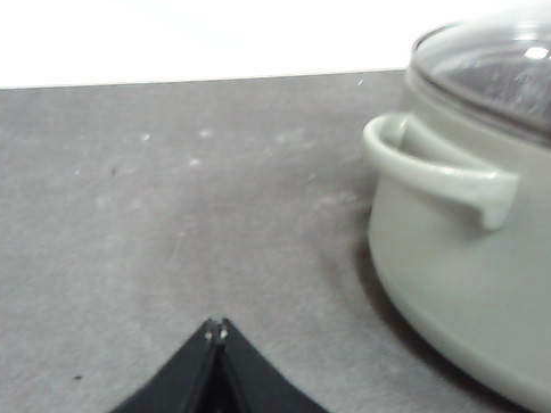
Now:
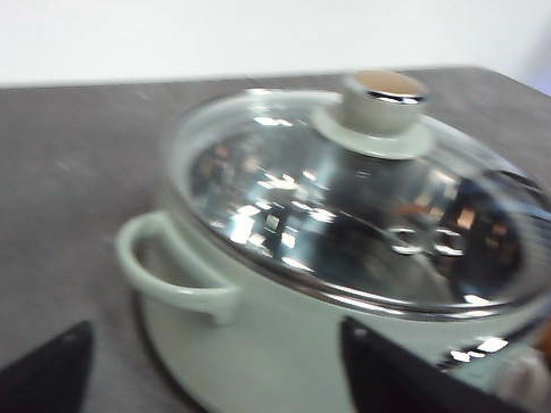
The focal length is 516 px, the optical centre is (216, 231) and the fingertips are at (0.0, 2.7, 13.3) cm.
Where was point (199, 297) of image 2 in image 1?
[466, 181]
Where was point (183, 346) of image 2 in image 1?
[427, 272]
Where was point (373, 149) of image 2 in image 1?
out of view
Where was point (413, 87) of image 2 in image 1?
out of view
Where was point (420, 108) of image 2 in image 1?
out of view
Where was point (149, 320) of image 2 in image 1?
[380, 256]
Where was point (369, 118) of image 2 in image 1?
out of view
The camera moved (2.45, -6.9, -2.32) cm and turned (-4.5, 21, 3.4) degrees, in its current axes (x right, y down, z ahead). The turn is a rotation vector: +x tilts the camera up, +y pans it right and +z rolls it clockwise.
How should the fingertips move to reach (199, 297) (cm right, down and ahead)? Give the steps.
Same point in image 1: (466, 181)
Lens distortion: small
Without the rotation = (466, 181) rotated by (4.5, -21, -3.4) degrees = (257, 138)
Shift in y = 138 - 297 = -159 px
Pixels from centre = 138 - 231 = -93 px
Depth = (focal length × move down - pixels from centre × move ahead) / shift = (516 × (-6.9) - (-93) × (-2.32)) / (-159) = (-3560.4 - 215.76) / (-159) = -3776.16 / (-159) = 23.7 cm
Right of the camera = (x - centre x) × depth / focal length = (199 - 216) × 23.7 / 516 = -0.8 cm
Down from the camera = (y - centre y) × depth / focal length = (297 - 231) × 23.7 / 516 = 3.0 cm
Offset = (right, down, depth) - fingertips = (-0.8, 3.0, 23.7) - (0.0, 2.7, 13.3) = (-0.8, 0.3, 10.4) cm
Between the fingers? no
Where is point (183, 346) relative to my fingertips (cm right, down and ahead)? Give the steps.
Same point in image 1: (427, 272)
Lens distortion: small
Without the rotation = (427, 272) rotated by (4.5, -21, -3.4) degrees = (228, 223)
Shift in y = 223 - 346 = -123 px
Pixels from centre = 223 - 231 = -8 px
Depth = (focal length × move down - pixels from centre × move ahead) / shift = (516 × (-6.9) - (-8) × (-2.32)) / (-123) = (-3560.4 - 18.56) / (-123) = -3578.96 / (-123) = 29.1 cm
Right of the camera = (x - centre x) × depth / focal length = (183 - 216) × 29.1 / 516 = -1.9 cm
Down from the camera = (y - centre y) × depth / focal length = (346 - 231) × 29.1 / 516 = 6.5 cm
Offset = (right, down, depth) - fingertips = (-1.9, 6.5, 29.1) - (0.0, 2.7, 13.3) = (-1.9, 3.8, 15.8) cm
Between the fingers? no
